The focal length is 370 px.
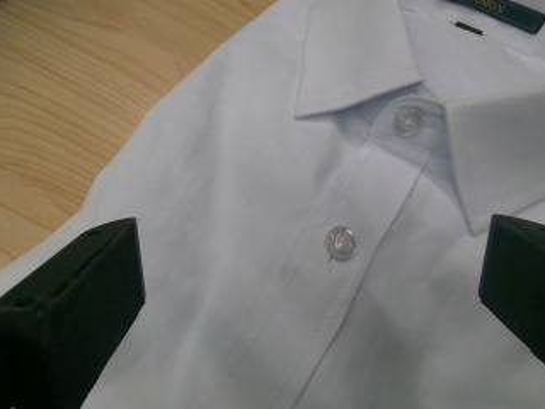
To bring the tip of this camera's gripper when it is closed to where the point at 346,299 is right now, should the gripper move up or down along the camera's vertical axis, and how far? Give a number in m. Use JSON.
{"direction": "down", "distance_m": 0.023}

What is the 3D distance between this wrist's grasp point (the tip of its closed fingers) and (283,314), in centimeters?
2.9

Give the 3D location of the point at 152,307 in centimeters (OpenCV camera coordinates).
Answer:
(-4.1, 3.5, 12.6)

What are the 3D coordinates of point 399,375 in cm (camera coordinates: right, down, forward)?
(4.0, 5.4, 11.7)

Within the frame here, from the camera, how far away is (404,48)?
0.140 meters

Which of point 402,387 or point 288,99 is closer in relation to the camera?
point 402,387

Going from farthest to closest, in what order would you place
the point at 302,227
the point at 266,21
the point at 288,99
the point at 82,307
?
the point at 266,21 > the point at 288,99 > the point at 302,227 > the point at 82,307

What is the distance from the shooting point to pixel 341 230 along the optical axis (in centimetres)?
12.6

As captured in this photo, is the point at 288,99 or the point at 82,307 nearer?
the point at 82,307

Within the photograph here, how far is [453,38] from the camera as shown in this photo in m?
0.180

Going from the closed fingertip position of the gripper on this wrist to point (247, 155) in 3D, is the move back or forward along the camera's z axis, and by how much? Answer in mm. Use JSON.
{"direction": "forward", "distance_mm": 33}

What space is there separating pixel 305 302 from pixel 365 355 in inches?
0.95

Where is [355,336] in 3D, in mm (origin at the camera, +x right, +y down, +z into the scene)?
(26, 41, 114)

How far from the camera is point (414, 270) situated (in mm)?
132

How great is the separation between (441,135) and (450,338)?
0.240 feet

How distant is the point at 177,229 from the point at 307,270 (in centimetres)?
4.9

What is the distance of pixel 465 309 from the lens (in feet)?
0.421

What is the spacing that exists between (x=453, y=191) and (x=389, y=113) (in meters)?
0.039

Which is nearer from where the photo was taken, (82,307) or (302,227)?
(82,307)

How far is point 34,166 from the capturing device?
0.168 metres

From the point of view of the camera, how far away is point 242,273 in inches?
4.96

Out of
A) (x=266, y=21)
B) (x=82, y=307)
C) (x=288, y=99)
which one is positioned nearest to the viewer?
(x=82, y=307)

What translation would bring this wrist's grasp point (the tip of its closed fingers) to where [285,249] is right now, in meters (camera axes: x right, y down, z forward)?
(-0.005, 0.009, 0.014)

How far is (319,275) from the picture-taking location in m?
0.120

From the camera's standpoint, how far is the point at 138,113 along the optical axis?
183mm

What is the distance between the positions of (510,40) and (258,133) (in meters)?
0.147

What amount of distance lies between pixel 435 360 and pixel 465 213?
5.5 cm
